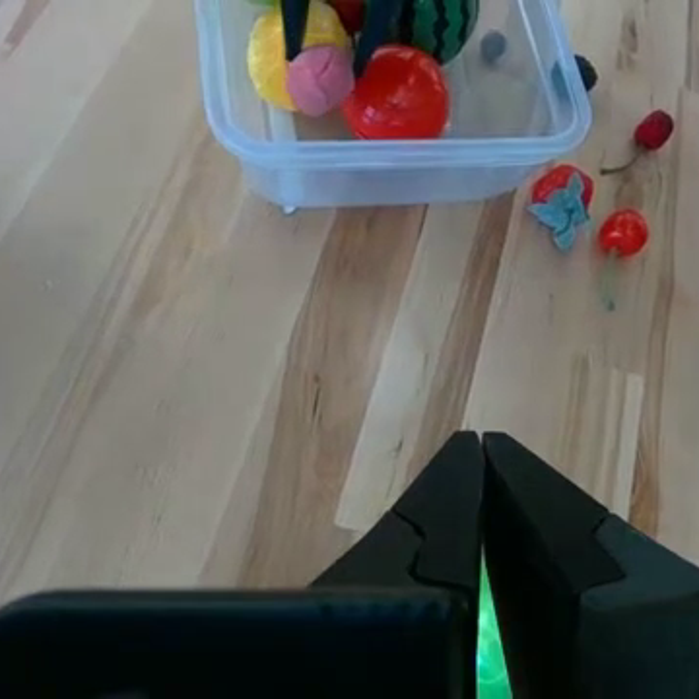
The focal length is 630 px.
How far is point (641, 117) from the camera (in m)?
0.39
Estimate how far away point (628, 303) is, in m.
0.33
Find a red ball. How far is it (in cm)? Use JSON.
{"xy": [397, 105], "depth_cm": 30.3}
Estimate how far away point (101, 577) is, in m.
0.24
